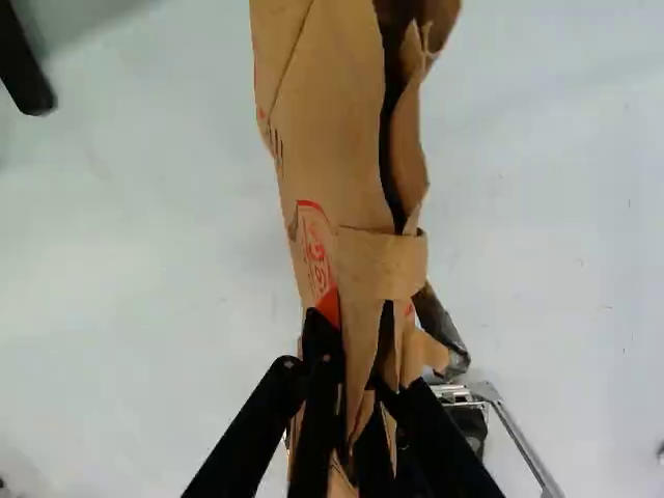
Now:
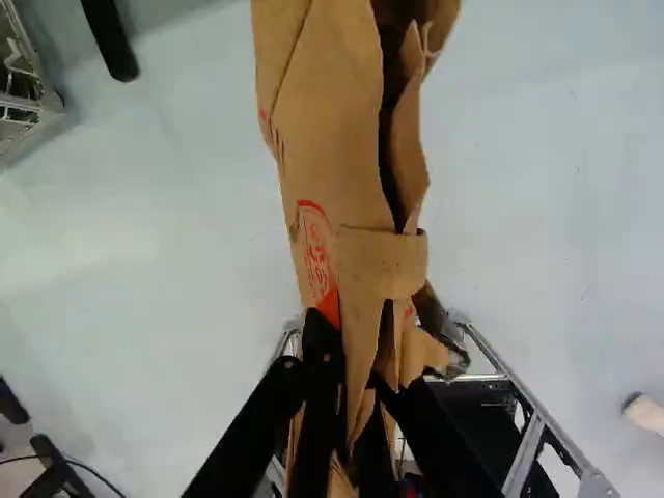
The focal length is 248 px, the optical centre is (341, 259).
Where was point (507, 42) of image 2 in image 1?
[541, 45]
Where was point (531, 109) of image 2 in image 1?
[570, 133]
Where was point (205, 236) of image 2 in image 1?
[161, 299]
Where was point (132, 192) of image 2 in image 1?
[64, 250]
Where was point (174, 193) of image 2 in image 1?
[116, 250]
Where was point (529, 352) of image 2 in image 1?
[557, 412]
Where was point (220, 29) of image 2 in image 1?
[153, 38]
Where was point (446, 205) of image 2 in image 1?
[462, 255]
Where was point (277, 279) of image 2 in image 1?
[255, 346]
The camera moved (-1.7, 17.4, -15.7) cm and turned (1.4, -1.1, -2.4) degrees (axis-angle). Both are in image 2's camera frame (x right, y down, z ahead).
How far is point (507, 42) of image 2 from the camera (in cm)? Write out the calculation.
In image 1: (541, 45)
Lens distortion: too large to triangulate
Depth by eye ≈ 61.1 cm
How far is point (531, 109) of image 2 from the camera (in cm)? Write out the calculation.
In image 1: (570, 133)
Lens distortion: too large to triangulate
Depth by eye ≈ 65.1 cm
